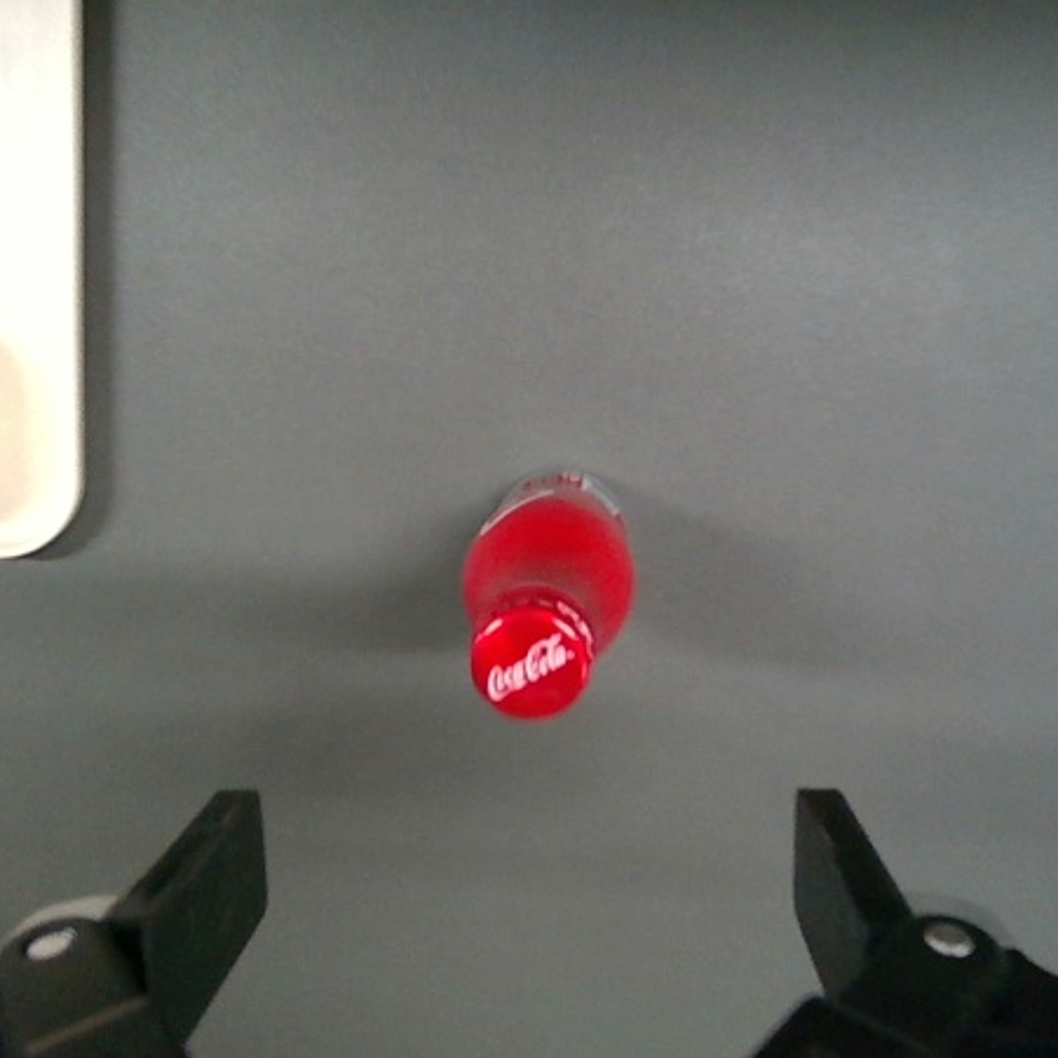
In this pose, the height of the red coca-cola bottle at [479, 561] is one hundred seventy-five millimetres.
